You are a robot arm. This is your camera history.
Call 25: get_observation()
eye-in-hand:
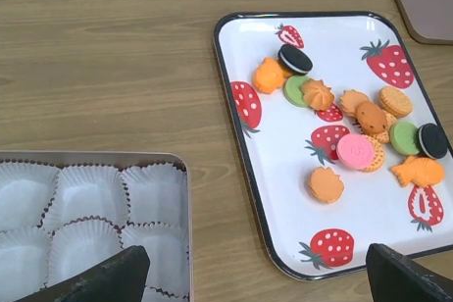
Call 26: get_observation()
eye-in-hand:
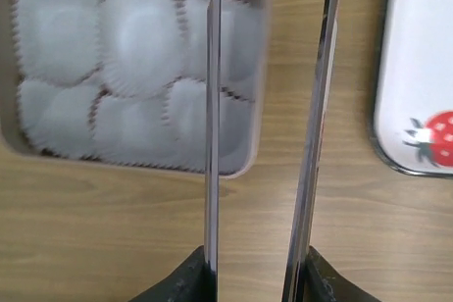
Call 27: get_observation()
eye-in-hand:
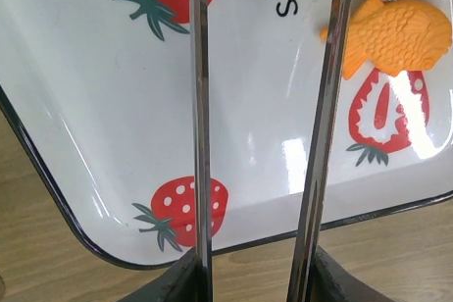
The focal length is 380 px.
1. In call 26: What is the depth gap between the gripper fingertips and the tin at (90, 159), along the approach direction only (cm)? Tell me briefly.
Looks like 13.9 centimetres.
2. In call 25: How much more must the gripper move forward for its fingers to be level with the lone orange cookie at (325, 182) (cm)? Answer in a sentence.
It's 20.9 centimetres.
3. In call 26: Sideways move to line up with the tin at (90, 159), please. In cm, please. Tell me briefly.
13.0 centimetres left, approximately.
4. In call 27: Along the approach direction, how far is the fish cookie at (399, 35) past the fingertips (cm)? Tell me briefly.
Close to 10.1 centimetres.
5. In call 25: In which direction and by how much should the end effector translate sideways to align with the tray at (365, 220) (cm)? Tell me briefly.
Approximately 12.1 centimetres right.
